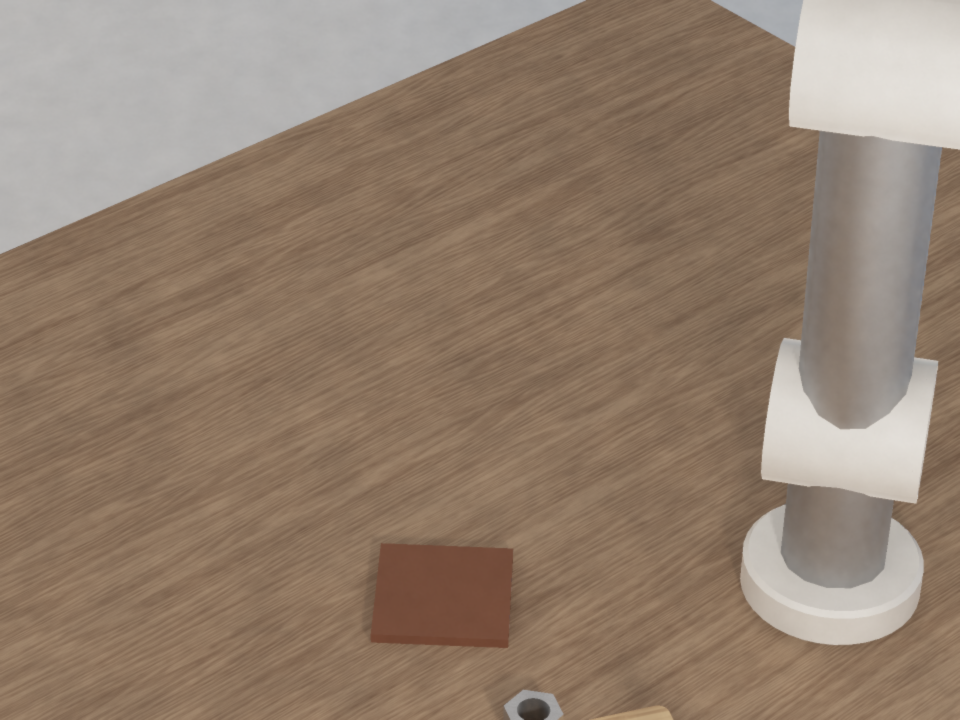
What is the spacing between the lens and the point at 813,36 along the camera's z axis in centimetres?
172.7

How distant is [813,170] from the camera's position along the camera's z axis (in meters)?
2.59

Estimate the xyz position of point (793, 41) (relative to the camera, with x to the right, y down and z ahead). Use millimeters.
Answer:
(500, -508, 4334)

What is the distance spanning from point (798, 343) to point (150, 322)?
64.3cm

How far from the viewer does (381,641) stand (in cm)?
206.6

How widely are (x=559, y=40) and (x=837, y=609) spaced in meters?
0.91

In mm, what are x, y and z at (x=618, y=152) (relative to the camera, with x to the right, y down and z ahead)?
(133, -200, 2614)

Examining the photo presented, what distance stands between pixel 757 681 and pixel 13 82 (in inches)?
96.50

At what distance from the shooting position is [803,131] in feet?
8.69

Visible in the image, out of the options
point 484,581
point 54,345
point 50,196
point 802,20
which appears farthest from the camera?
point 50,196

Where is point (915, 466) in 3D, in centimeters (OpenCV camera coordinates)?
(31.6, 7.7, 196.9)

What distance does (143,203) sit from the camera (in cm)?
253.4

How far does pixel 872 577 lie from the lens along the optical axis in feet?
6.81

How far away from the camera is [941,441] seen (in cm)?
226.9

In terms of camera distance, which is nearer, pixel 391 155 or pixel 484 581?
pixel 484 581

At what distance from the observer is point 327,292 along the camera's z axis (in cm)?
242.6

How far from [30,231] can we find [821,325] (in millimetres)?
2166

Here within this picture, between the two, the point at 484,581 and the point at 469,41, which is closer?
the point at 484,581

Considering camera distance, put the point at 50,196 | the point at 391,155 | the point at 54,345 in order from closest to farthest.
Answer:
the point at 54,345
the point at 391,155
the point at 50,196

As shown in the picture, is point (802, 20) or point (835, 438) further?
point (835, 438)

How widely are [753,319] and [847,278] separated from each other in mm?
537

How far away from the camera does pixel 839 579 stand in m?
2.07

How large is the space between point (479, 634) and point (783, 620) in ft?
0.76
